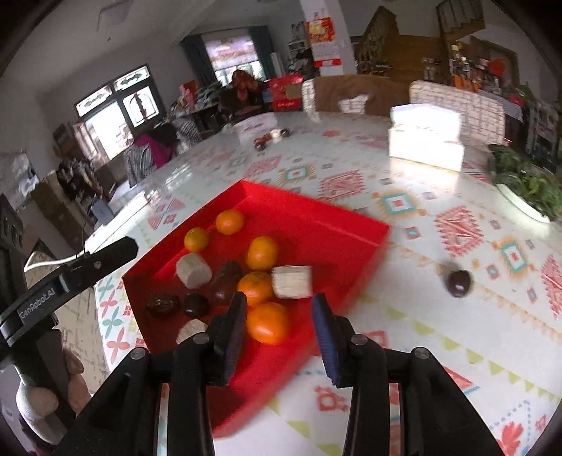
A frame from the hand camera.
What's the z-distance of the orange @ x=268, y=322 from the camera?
15.4 centimeters
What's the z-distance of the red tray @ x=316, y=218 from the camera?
25.5 centimeters
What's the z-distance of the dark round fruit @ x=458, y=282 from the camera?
13.4 centimeters
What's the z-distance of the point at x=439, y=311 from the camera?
14.4 centimeters
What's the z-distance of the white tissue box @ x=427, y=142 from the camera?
27.0 centimeters
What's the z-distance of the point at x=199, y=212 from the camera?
29.0 centimeters
